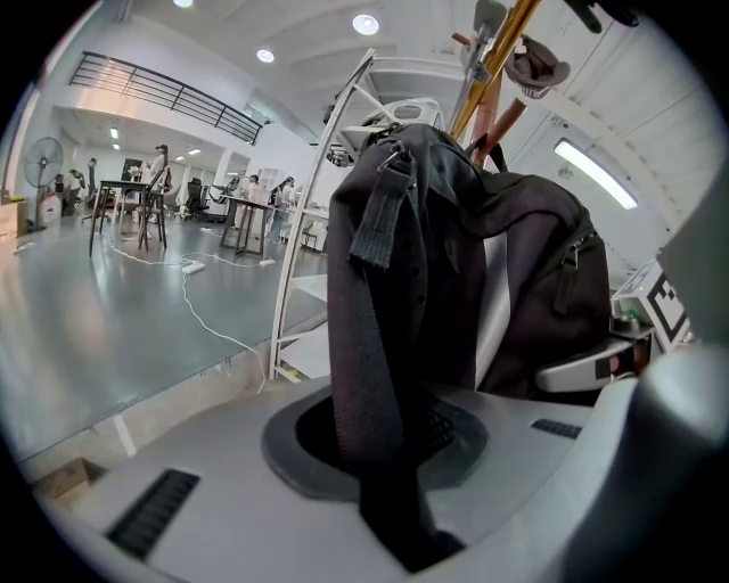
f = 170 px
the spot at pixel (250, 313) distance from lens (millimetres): 1067
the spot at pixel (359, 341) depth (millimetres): 79
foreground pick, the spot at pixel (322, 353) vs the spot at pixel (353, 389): spot at pixel (353, 389)
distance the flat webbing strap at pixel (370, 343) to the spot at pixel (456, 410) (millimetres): 50
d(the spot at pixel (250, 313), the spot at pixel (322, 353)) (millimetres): 592
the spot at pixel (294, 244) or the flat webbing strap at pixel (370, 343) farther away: spot at pixel (294, 244)
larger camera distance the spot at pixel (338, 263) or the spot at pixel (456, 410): spot at pixel (338, 263)
